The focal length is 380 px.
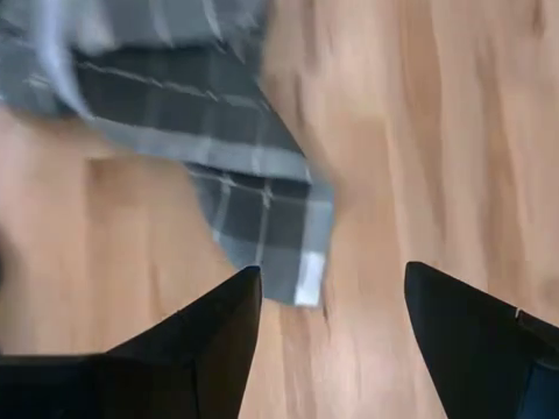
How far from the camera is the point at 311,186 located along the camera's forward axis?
270mm

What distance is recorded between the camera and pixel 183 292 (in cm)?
26.4

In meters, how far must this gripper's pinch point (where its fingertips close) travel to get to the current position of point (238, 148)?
0.155

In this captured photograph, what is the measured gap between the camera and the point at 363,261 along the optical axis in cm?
26.3

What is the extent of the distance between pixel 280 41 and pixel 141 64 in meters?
0.105

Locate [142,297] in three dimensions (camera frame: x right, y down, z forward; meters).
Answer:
(-0.094, 0.061, 0.264)

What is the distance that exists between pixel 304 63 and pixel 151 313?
8.30 inches

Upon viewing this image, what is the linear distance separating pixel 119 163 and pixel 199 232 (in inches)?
3.02

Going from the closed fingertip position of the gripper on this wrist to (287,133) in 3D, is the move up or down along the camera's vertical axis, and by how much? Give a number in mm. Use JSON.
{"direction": "up", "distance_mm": 72}

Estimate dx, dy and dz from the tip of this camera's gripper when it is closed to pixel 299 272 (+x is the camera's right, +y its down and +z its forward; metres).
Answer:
(-0.003, 0.024, 0.152)

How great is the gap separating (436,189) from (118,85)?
221mm

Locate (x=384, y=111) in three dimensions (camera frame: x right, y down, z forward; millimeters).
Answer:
(79, -73, 277)

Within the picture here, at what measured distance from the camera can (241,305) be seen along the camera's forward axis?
7.8 centimetres

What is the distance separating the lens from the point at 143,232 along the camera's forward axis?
0.270 m

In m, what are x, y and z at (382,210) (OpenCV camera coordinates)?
(0.074, 0.000, 0.267)

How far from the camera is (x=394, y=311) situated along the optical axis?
257 millimetres

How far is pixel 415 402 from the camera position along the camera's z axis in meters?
0.249

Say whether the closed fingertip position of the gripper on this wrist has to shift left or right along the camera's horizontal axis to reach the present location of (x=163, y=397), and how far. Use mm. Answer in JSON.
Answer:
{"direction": "left", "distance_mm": 31}

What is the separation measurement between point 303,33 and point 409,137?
0.113 m

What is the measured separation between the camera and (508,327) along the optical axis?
64 mm

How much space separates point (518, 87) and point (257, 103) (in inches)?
7.85

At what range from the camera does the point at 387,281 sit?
0.260 meters
